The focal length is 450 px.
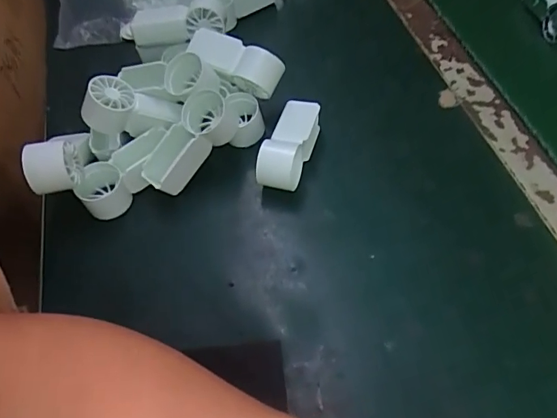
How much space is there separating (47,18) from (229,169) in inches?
11.49

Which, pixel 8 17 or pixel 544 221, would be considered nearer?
pixel 544 221

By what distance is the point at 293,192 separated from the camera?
39.1 cm

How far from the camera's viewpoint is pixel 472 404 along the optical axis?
29.6 cm

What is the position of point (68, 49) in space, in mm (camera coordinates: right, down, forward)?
(-239, -181, 507)

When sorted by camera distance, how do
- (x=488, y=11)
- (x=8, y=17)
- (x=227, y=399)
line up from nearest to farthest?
(x=227, y=399) < (x=8, y=17) < (x=488, y=11)

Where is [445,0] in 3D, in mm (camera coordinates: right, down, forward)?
(209, -261, 559)

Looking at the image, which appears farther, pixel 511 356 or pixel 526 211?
pixel 526 211

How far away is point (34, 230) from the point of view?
0.452m

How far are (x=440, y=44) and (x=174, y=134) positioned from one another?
1.017 ft

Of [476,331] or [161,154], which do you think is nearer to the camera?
[476,331]

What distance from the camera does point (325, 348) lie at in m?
0.318

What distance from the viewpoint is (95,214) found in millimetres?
380

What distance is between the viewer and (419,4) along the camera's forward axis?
524 mm

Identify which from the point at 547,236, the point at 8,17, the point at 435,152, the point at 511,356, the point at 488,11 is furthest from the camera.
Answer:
the point at 488,11

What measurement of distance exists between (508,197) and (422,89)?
0.132 m

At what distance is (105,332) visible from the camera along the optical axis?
26.8 centimetres

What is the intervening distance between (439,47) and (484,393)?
0.357 metres

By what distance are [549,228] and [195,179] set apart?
300 mm

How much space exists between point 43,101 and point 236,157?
21.7 centimetres

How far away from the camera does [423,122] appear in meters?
0.400

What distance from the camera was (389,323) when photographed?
32.5 centimetres

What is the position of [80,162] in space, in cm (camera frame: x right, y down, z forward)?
(-16.4, -3.8, 37.1)
